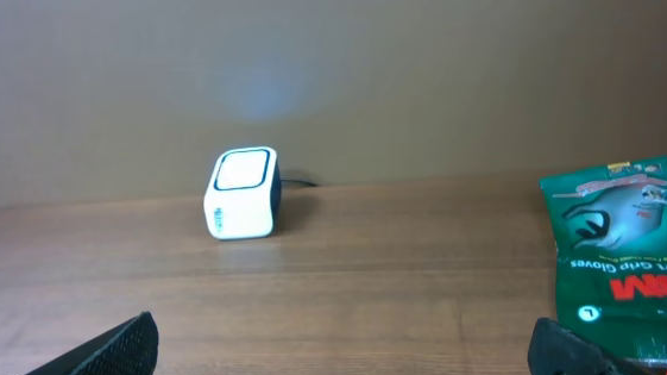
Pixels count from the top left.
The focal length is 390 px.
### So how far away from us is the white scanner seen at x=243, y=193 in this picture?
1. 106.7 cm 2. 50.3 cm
2

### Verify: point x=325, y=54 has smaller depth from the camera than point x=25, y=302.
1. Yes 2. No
2

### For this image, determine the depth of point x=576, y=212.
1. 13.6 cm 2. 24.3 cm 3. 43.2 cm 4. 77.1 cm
3

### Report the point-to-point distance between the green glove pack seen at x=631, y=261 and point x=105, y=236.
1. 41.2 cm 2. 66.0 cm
2

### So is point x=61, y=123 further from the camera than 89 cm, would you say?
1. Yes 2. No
2

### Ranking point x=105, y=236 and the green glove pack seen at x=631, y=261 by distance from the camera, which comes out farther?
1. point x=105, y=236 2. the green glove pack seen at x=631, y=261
1

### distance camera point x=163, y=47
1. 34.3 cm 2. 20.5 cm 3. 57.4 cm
3

